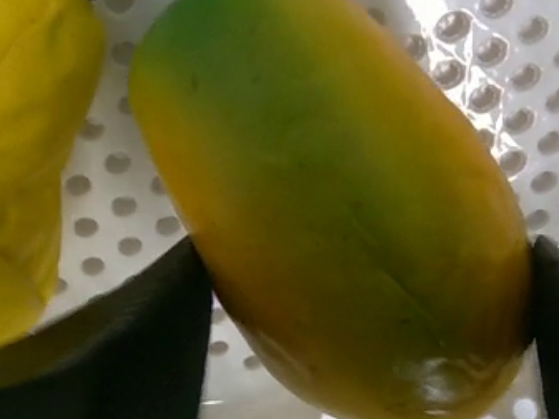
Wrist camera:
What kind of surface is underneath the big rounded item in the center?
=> It is on a white surface dotted with small holes.
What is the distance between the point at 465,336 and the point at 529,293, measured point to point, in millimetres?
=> 17 millimetres
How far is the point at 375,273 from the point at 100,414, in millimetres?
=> 53 millimetres
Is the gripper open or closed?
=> Open, with its fingers apart
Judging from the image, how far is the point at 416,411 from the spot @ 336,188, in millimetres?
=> 47 millimetres
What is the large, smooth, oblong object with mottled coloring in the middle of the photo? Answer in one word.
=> Fruit
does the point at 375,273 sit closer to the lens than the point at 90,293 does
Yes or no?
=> Yes
